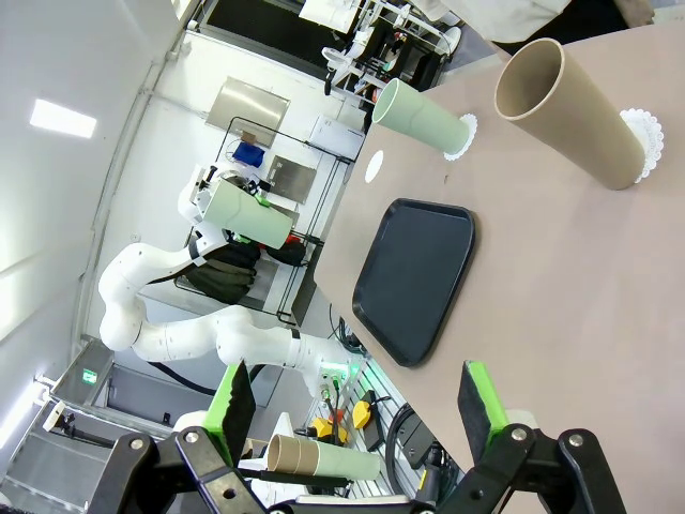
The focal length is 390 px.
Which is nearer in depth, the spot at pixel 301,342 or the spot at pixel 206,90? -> the spot at pixel 301,342
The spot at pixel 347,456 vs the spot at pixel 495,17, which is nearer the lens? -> the spot at pixel 495,17
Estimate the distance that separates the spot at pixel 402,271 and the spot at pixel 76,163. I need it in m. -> 3.36 m
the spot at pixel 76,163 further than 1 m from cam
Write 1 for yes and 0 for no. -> 1
